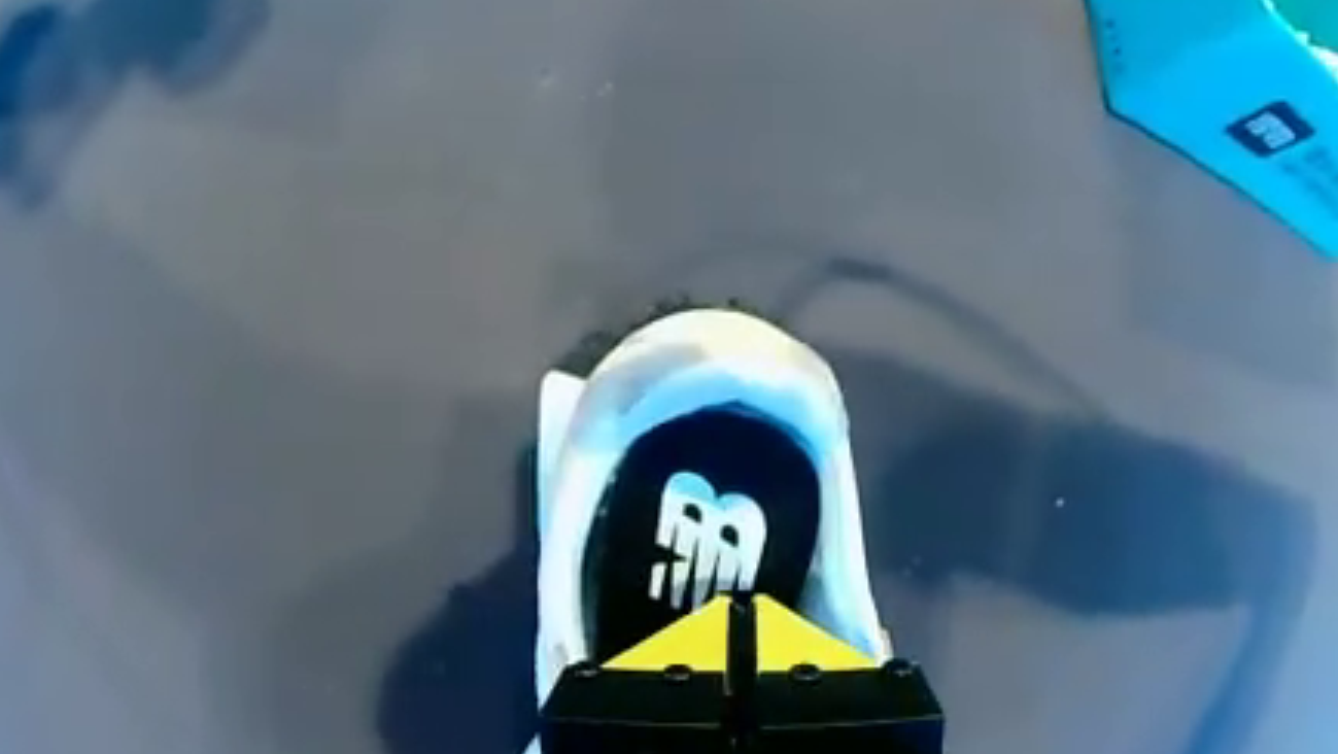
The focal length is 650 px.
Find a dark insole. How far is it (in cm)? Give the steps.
Pixel: (712, 499)
Edge pixels: (587, 554), (815, 488)
Span in the image = sqrt((815 - 587)^2 + (554 - 488)^2) = 237 px
True span: about 6.0 cm
Distance = focal length * true span / span in the image = 650 * 6.0 / 237 = 16.5 cm
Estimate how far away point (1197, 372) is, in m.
0.342
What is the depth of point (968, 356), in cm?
28.9
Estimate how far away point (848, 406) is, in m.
0.268
